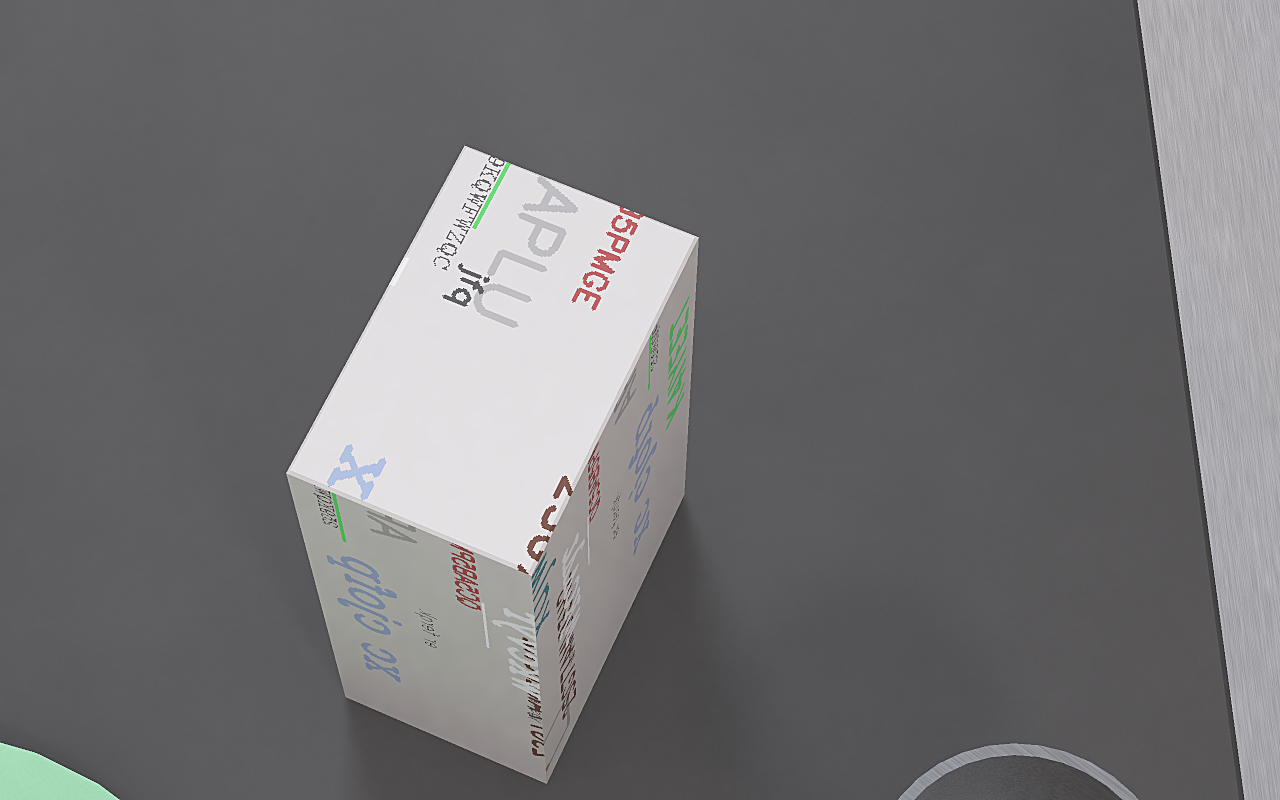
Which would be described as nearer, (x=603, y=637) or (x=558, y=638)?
(x=558, y=638)

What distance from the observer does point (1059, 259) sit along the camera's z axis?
0.852 meters

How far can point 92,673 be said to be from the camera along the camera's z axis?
79.2cm

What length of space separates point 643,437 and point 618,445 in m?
0.031

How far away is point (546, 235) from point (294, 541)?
177 millimetres

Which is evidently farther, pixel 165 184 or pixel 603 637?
pixel 165 184

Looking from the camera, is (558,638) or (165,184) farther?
(165,184)

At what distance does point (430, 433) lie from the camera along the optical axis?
0.651 m

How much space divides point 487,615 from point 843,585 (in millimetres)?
163

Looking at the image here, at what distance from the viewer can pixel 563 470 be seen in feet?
2.123

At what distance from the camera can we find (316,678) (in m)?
0.792

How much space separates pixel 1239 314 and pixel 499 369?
3.238 feet

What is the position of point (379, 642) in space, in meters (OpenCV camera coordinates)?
(-0.068, 0.064, 0.730)

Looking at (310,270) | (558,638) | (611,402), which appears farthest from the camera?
(310,270)

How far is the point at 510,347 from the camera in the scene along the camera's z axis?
0.660 meters

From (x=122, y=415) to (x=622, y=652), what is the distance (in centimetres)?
16.6

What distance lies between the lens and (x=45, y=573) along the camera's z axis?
80.5 centimetres

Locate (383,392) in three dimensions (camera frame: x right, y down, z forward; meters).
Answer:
(-0.060, -0.002, 0.655)

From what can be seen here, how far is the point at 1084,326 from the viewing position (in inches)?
33.14

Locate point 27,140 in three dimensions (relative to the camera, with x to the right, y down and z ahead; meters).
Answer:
(-0.190, -0.081, 0.867)

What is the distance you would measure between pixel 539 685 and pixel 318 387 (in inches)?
6.45

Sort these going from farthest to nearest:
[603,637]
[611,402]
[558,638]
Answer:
[603,637] > [558,638] > [611,402]

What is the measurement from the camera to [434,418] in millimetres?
652
